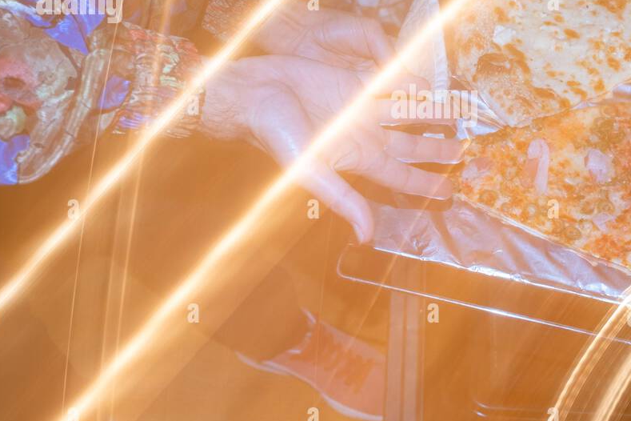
Q1. Range to the sneaker @ 333,370? Measure in centimeters. No need to be exact.
A1. The sneaker @ 333,370 has a depth from the camera of 91 centimeters.

